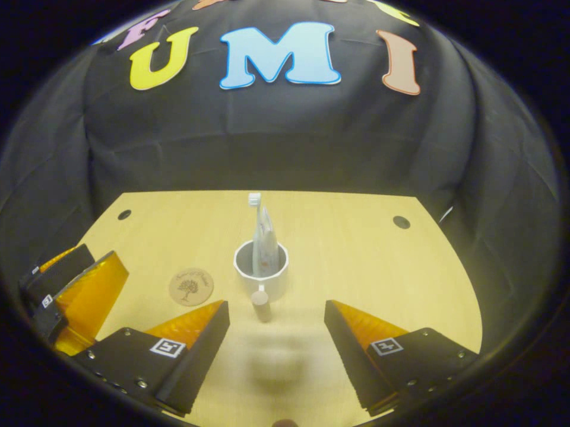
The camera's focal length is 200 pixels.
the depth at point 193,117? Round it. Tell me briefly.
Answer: Measured from the camera, point 193,117 is 20 in away.
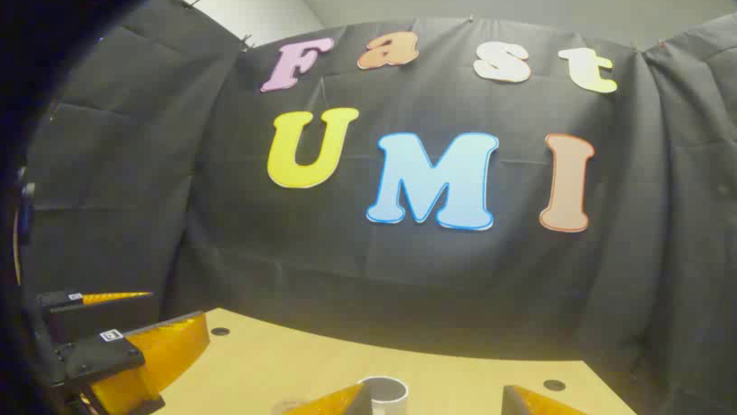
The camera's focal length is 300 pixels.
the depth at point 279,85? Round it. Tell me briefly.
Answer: Measured from the camera, point 279,85 is 42 in away.
